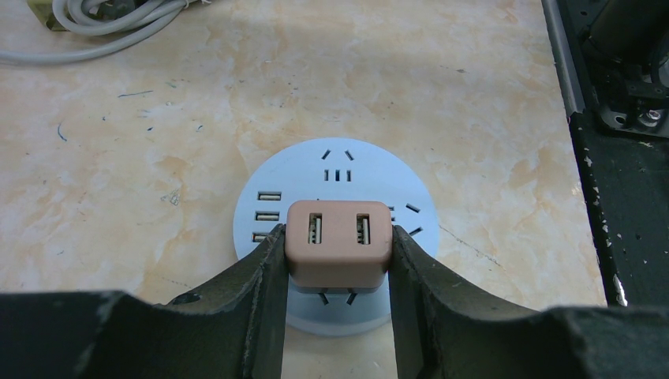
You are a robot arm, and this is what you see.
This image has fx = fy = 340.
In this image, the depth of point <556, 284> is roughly 0.199 meters.
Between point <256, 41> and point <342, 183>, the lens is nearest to point <342, 183>.
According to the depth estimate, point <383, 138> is 0.248 meters from the camera.
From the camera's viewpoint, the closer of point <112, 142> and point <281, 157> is point <281, 157>.
